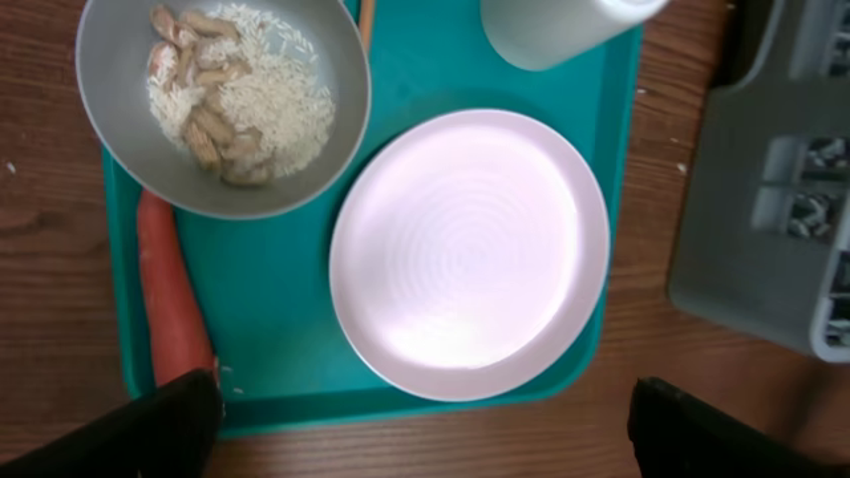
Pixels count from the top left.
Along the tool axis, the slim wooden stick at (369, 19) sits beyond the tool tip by 19.6 centimeters.
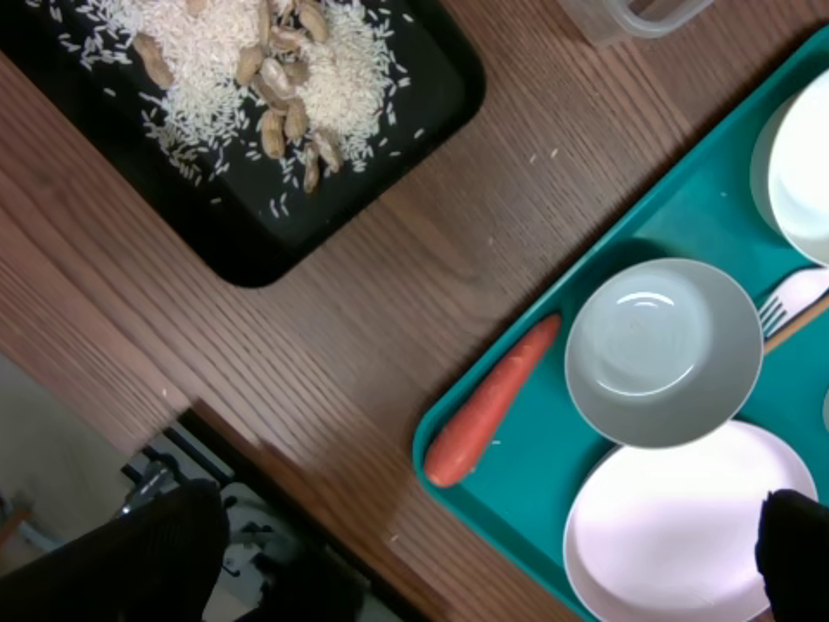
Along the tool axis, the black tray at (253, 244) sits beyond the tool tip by 25.7 centimeters.
